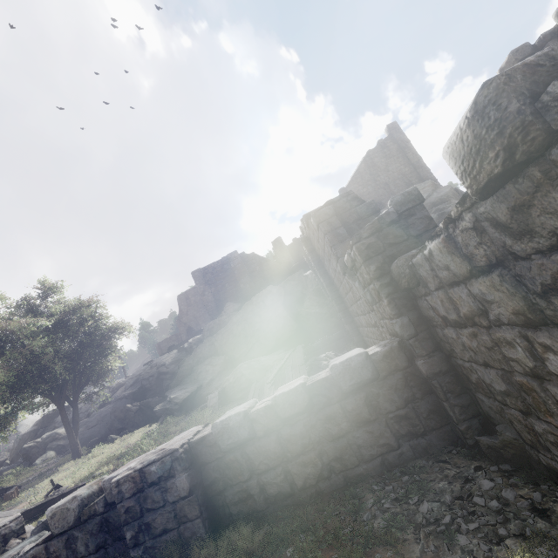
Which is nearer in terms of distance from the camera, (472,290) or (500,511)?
(472,290)

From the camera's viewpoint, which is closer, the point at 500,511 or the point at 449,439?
the point at 500,511

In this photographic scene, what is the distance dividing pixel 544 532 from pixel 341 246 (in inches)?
282

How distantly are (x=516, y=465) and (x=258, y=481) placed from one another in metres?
3.53

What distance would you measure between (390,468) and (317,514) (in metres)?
1.34

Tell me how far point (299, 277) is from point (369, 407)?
2248 centimetres

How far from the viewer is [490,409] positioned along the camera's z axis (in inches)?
138

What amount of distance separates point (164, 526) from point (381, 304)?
4.88m

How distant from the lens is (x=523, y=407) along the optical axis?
8.95ft

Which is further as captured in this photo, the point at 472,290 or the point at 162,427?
the point at 162,427

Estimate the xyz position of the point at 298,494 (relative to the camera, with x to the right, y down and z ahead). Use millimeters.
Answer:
(308, 3390, 4383)

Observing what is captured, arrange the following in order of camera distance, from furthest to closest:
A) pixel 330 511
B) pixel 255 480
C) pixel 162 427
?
pixel 162 427 → pixel 255 480 → pixel 330 511

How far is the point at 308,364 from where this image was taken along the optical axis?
516 inches

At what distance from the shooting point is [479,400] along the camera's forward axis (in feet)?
12.1

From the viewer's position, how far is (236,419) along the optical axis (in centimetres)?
466

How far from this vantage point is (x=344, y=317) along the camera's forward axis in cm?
1341

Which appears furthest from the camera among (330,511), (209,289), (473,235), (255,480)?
(209,289)

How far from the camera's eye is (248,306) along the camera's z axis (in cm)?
2734

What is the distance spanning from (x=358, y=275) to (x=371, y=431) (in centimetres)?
265

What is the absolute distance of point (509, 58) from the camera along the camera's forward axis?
30.9 feet

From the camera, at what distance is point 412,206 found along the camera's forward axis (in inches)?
177

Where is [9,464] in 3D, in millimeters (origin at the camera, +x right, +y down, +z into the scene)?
(-37086, 25463, 38344)

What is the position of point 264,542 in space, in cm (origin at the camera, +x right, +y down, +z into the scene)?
(-19, 348, 368)
